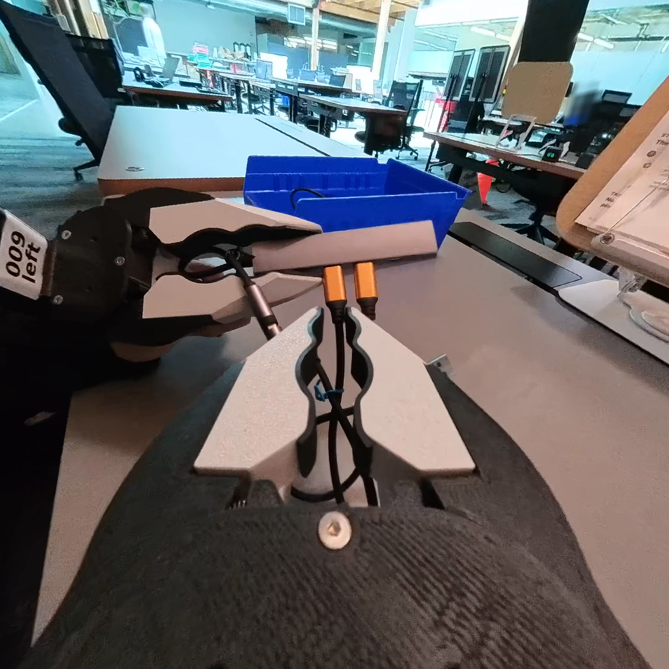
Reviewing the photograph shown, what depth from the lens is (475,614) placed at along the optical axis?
0.041 m

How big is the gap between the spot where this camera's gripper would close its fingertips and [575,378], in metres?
0.295

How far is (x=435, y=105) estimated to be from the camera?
15.040 ft

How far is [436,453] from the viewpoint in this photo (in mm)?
67

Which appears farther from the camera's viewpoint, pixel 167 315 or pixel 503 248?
pixel 503 248

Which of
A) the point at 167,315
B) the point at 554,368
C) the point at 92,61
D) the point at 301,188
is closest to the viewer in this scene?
the point at 167,315

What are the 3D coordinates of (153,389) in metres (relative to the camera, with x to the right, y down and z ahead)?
(-0.150, 0.045, 0.233)

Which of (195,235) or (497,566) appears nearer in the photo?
(497,566)

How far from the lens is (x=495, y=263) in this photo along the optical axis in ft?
1.587

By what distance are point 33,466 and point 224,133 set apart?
1.132 metres

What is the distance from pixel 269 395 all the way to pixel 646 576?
0.262 metres

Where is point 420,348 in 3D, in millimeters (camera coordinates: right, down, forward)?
(93, 15, 304)

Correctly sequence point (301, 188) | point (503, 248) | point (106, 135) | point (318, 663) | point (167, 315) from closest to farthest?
point (318, 663)
point (167, 315)
point (301, 188)
point (503, 248)
point (106, 135)

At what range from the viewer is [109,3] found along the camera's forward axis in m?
4.110

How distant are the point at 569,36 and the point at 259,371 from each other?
82.38 inches

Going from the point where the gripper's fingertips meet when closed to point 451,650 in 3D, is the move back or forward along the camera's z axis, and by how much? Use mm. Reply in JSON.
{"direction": "back", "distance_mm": 115}

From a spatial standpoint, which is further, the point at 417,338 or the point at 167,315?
the point at 417,338

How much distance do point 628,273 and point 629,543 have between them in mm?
350

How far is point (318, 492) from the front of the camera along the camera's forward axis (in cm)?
18.7

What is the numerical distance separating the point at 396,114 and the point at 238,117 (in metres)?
2.375

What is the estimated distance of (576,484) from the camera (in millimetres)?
210

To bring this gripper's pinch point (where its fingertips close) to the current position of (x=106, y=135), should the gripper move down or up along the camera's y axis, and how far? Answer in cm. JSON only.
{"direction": "up", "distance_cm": 65.9}

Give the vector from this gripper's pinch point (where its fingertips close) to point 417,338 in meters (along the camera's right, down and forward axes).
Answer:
(0.093, 0.019, 0.163)

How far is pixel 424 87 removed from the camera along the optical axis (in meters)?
4.779

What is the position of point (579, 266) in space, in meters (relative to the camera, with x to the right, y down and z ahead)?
(0.447, -0.125, 0.512)

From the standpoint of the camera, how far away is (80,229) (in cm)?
16.6

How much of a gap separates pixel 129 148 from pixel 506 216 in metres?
3.491
